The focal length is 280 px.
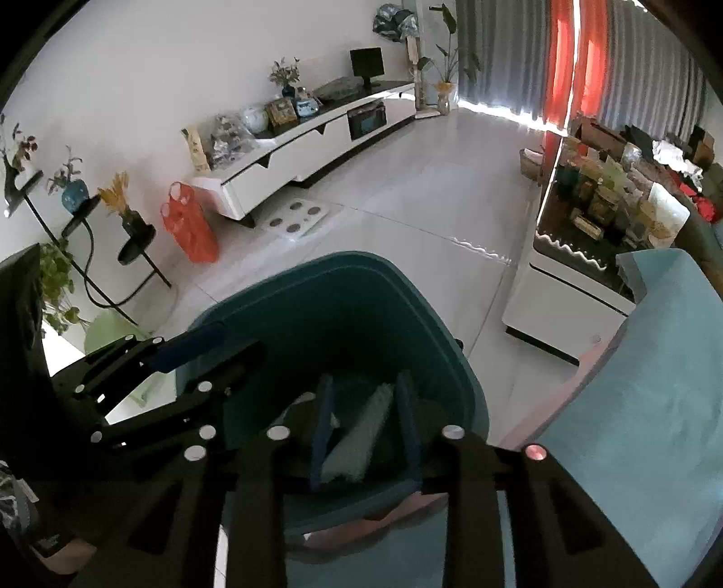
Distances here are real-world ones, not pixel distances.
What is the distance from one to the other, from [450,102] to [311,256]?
9.042 ft

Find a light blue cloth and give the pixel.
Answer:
[633,385]

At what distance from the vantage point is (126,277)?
1.125 m

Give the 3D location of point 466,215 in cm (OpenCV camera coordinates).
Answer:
(55.3, -54.1, 136.4)

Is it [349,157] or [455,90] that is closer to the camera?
[349,157]

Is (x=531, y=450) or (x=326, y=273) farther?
(x=326, y=273)

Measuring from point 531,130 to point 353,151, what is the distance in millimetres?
2154

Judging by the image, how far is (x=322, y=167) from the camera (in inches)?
64.99

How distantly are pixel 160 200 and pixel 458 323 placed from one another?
1.641 meters

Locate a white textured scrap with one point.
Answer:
(361, 438)

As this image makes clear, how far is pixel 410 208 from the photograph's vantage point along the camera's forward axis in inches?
56.26

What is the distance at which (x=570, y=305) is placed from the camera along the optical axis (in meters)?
0.649

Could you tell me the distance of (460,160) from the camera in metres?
1.737

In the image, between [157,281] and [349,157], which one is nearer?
[157,281]

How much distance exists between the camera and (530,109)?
2182 millimetres

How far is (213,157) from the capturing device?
46.21 inches

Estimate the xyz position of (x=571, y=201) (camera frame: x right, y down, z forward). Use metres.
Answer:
(0.730, -0.398, 0.715)

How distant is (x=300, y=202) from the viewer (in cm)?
153.5

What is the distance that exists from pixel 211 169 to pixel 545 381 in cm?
183.5
